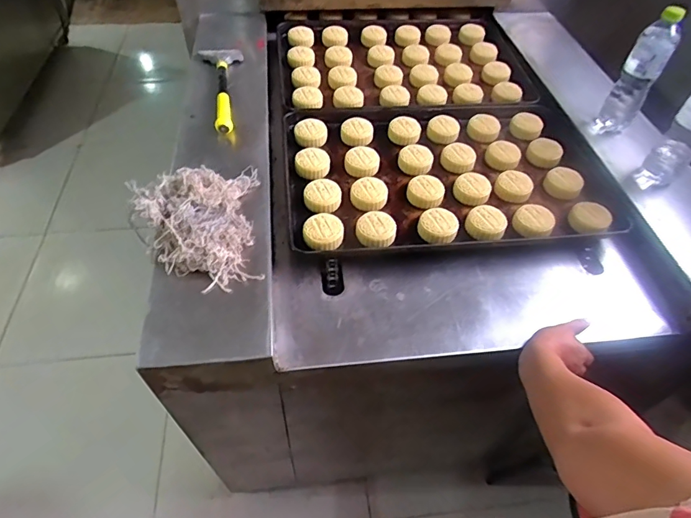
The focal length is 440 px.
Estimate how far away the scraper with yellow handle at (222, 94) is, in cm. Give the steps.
Edges: (221, 49), (223, 134)
Physical span ≈ 18.2 cm
Span in the image = √((223 - 221)² + (134 - 49)²) = 85 px
Distance = focal length · physical span / span in the image = 440 · 18.2 / 85 = 94.2 cm
